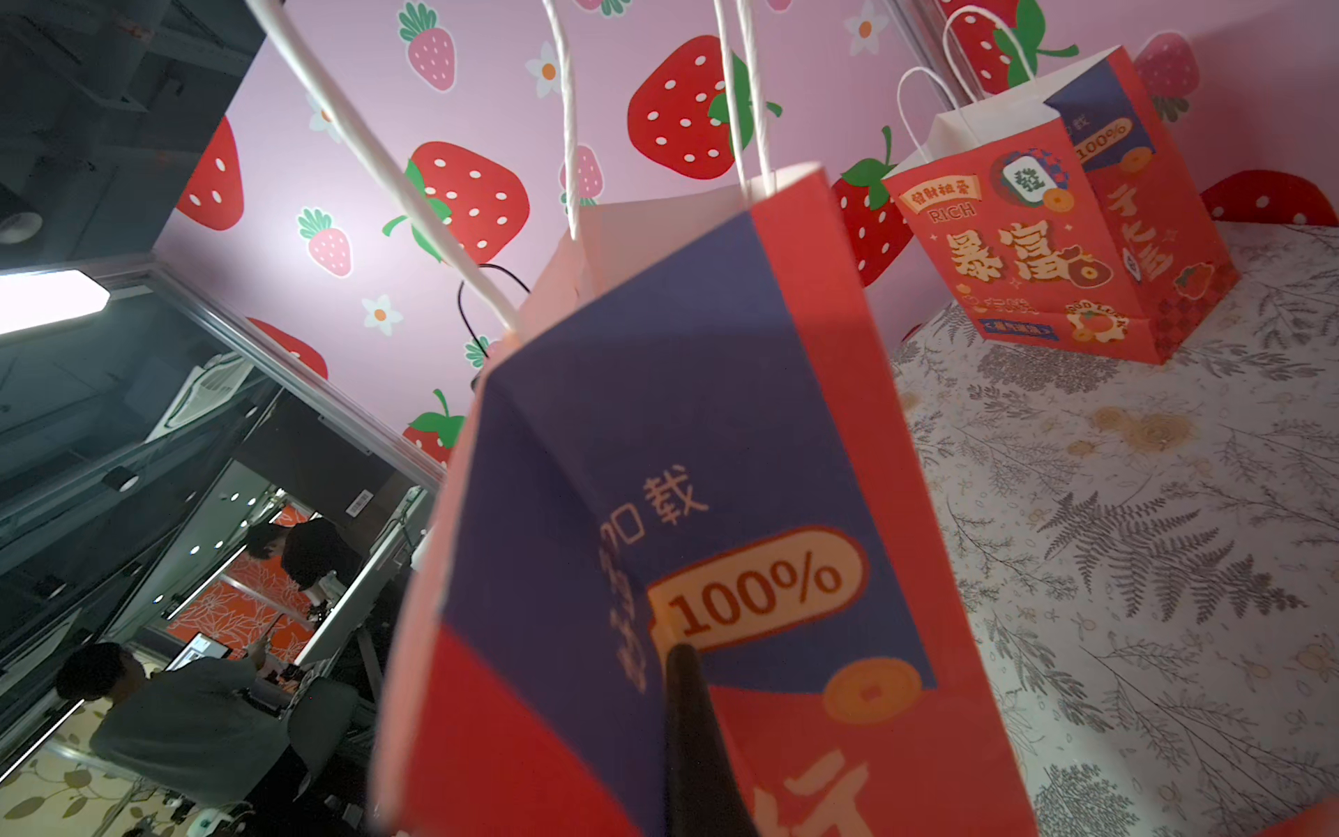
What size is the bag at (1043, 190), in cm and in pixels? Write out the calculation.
Physical size ≈ 29.1 cm
Edges: (996, 95), (1128, 359)
Apparent size = √((1128 - 996)² + (359 - 95)²) = 295 px
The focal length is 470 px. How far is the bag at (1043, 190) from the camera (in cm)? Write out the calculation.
Distance = focal length × physical size / apparent size = 470 × 29.1 / 295 = 46.4 cm
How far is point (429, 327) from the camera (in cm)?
78.5
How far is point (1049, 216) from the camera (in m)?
0.449
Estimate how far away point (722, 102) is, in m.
0.689
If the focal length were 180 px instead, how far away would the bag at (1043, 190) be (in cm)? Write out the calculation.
Distance = focal length × physical size / apparent size = 180 × 29.1 / 295 = 17.8 cm
